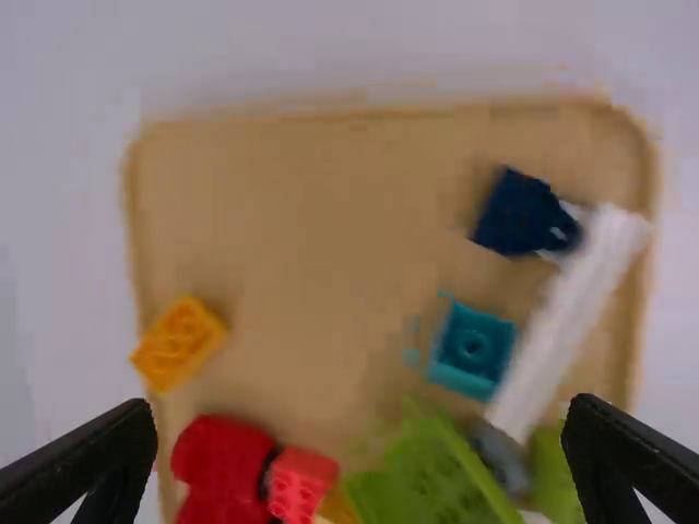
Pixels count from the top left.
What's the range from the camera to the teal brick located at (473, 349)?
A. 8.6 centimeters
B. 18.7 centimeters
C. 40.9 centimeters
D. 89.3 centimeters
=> B
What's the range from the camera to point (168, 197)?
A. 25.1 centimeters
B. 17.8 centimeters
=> A
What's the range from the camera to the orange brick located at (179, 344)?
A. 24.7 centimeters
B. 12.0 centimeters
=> A
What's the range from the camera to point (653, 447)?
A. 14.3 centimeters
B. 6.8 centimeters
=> B
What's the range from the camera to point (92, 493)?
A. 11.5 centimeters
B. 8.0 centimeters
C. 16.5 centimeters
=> B
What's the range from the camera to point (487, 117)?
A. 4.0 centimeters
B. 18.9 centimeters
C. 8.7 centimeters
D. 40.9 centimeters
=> B
